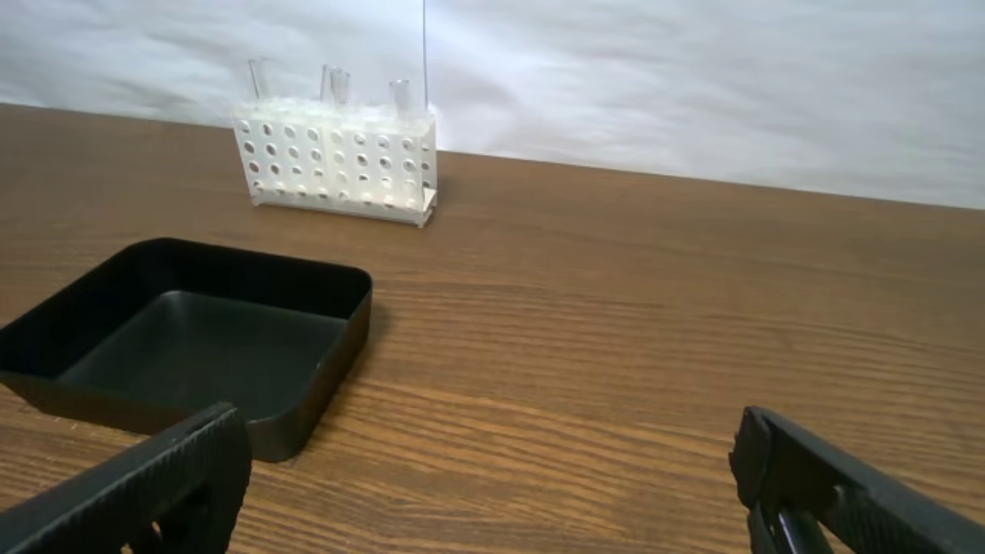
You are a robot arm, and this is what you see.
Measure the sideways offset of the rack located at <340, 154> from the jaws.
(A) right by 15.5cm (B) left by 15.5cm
B

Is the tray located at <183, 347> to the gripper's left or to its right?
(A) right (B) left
B

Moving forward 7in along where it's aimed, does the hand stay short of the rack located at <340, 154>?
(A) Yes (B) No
A

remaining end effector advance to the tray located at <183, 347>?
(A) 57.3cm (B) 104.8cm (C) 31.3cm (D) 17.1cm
D

